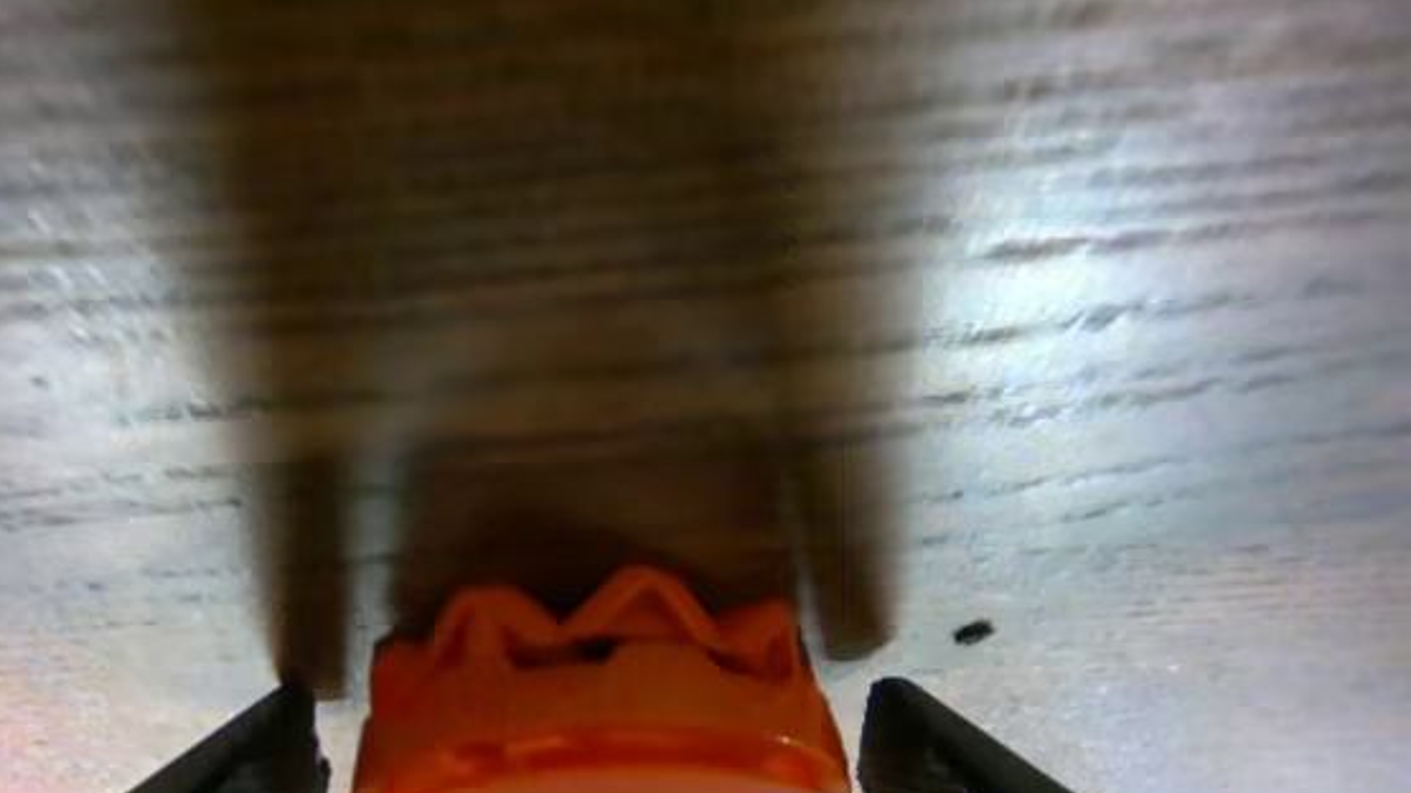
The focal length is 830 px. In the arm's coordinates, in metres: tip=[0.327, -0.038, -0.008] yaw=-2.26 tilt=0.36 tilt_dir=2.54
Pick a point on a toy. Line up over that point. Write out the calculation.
Toy: pixel (598, 715)
Where the gripper would land: (592, 696)
Gap right in the image ≈ 0.001 m
Gap up in the image ≈ 0.028 m (measured parallel to the ground, though from here the point appears below the landing spot)
Image right, in the arm's axes = (cos(yaw), sin(yaw)) = (cos(-2.26), sin(-2.26)) = (-0.636, -0.772)
Image up, in the arm's axes = (-sin(yaw), cos(yaw)) = (0.772, -0.636)
Move = gap right × image right + gap up × image up = 0.001 × (-0.636, -0.772) + 0.028 × (0.772, -0.636) = (0.021, -0.019) m
Target = tip + move = (0.327, -0.038) + (0.021, -0.019) = (0.348, -0.057) m
Distance to move = √(0.021² + (-0.019)²) = 0.028 m
Lined up before moving (within 0.02 m)? 0.028 ≥ 0.02, so no
